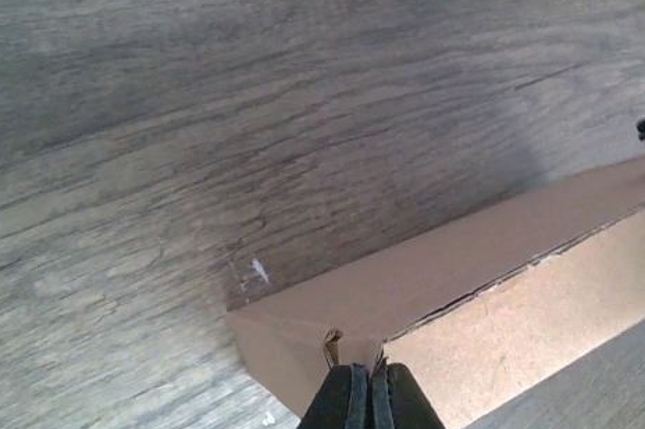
<question>How far does the TCP still need to travel forward to reach the level of the paper box located at (488,303) in cm?</question>
<answer>2.8 cm</answer>
<question>Operator question: is the paper box located at (488,303) on the right of the gripper? True or false?</question>
<answer>True</answer>
